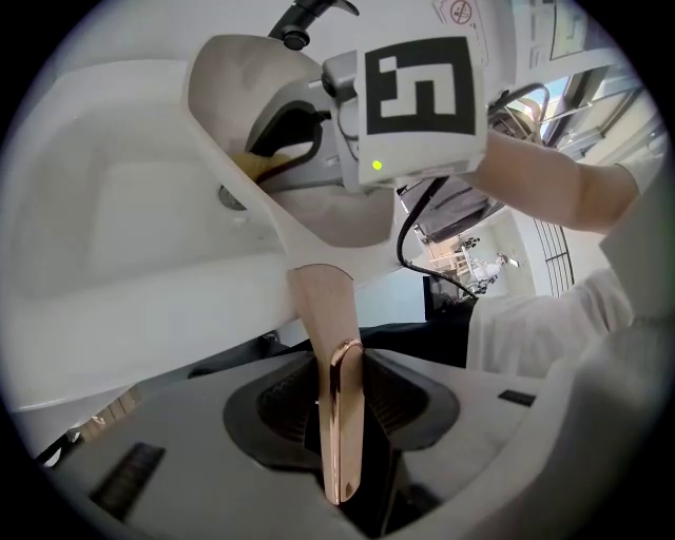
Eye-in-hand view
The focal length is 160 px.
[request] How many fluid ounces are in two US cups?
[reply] Two US cups hold 16 US fluid ounces.
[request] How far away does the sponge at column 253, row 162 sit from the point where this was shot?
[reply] 4.7 inches
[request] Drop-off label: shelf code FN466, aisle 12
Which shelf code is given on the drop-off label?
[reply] The shelf code is FN466.
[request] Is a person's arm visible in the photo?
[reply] Yes, a bare forearm can be seen on the right side.
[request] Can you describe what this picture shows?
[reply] A gripper holds a pale pan by its handle at a white sink while a second hand-held gripper with a square black-and-white marker reaches into the pan.
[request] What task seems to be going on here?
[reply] Washing a pan
